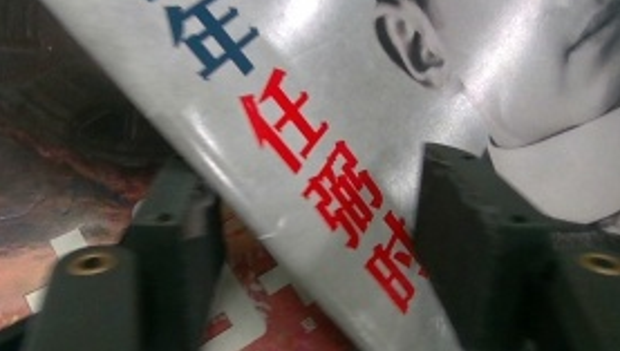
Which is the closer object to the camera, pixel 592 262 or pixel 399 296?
pixel 592 262

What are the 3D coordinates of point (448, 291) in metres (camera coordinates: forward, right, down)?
(0.082, 0.023, 0.020)

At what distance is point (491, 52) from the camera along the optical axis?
0.128 meters

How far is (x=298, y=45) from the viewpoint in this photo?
0.091 metres

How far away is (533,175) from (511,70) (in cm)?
2.9

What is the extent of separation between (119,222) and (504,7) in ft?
0.363

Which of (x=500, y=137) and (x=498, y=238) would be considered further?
(x=500, y=137)

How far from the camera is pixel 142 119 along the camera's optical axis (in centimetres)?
11.9

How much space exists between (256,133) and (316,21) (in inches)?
1.13

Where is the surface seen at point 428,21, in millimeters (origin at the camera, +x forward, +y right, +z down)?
(111, 26, -35)

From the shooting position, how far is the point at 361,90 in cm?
9.7

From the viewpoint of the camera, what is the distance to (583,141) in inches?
5.19

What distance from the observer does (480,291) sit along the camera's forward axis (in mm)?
72

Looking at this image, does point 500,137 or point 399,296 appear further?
point 500,137

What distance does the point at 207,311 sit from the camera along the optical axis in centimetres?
7.7

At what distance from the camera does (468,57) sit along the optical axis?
120mm
